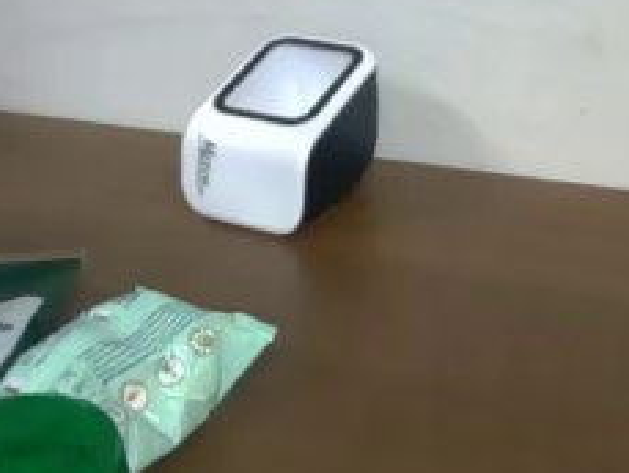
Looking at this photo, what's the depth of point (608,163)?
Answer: 0.599 metres
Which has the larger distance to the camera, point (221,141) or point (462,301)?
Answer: Point (221,141)
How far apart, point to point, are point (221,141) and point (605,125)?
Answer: 0.254 metres
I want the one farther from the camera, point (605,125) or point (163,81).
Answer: Point (163,81)
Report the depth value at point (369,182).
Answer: 0.627 metres
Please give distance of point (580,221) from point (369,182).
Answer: 0.151 metres
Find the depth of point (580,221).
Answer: 0.560 metres
